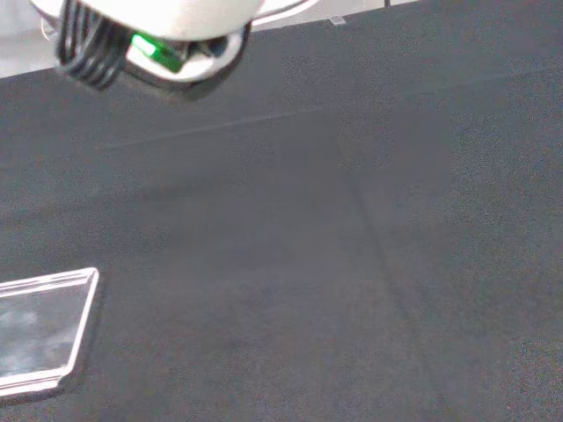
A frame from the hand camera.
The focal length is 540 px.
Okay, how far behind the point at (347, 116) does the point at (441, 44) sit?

0.12 metres

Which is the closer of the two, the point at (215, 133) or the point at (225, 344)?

The point at (225, 344)

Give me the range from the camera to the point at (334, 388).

0.29 metres

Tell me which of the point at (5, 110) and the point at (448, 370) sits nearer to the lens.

The point at (448, 370)

